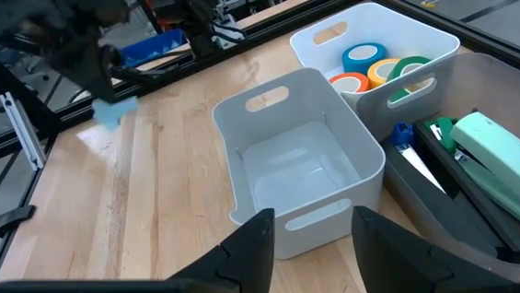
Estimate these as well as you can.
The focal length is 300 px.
[request] Suppose you stand behind the camera facing the same way. Which shoulder, left or right, is the green stapler farther from?
[reply] Left
[request] Suppose the picture were reflected as in a mirror. Where would the gripper sit relative to the green stapler, right or left?
[reply] Right
